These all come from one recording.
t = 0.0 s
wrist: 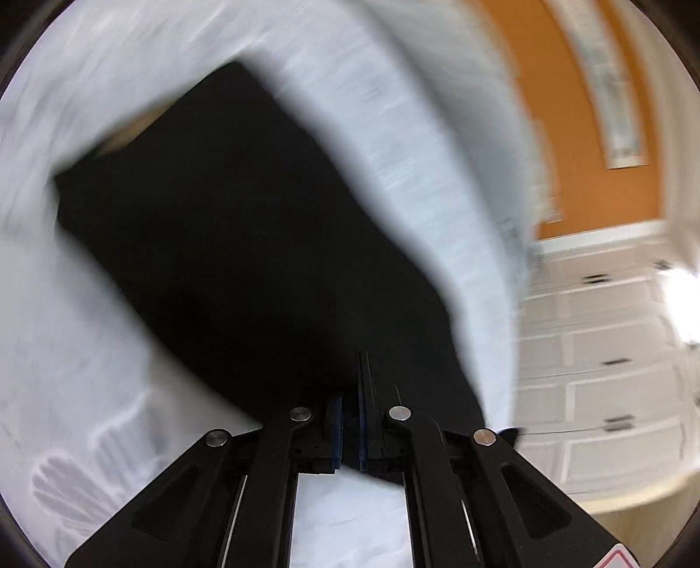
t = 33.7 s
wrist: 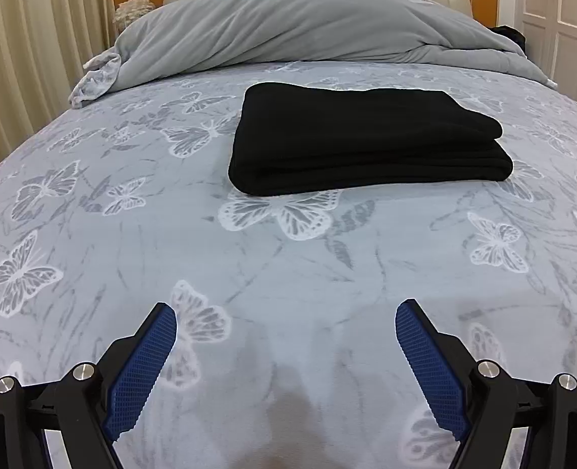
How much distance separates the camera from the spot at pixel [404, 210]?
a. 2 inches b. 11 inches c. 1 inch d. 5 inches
b
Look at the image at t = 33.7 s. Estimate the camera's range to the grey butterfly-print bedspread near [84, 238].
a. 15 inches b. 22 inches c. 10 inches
c
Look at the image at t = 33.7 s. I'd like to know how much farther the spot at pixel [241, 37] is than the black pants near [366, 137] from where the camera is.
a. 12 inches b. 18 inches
b
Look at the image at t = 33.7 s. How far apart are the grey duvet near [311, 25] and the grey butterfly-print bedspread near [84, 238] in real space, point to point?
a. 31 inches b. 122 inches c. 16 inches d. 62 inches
a
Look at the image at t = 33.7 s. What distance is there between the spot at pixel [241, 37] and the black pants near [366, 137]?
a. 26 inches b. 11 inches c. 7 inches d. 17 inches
a
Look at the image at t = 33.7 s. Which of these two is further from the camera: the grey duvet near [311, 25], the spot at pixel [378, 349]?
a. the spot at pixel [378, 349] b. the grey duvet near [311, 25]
b
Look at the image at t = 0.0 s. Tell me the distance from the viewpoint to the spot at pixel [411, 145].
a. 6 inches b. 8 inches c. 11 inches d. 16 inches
d
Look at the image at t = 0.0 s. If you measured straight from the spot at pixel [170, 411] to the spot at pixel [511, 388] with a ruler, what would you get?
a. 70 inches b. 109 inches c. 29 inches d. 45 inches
d
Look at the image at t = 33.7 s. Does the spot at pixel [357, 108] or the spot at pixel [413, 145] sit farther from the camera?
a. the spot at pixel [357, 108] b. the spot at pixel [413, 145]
a
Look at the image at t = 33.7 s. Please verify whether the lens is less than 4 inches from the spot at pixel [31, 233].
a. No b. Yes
a
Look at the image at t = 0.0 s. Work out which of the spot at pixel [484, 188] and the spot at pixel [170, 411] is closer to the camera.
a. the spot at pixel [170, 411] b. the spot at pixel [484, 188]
a
